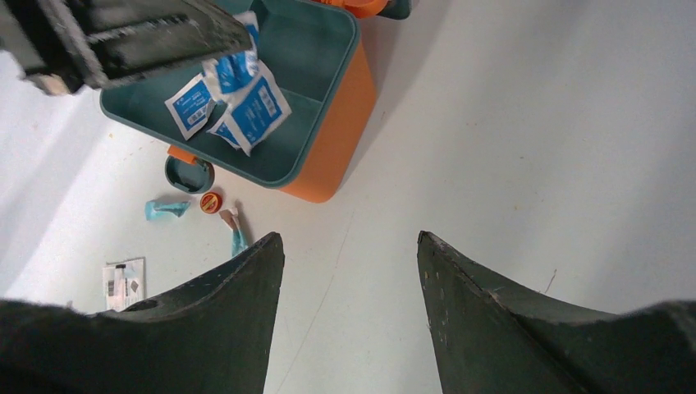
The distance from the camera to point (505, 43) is 15 in.
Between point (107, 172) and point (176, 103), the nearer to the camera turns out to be point (176, 103).
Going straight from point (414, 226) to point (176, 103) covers 10 in.
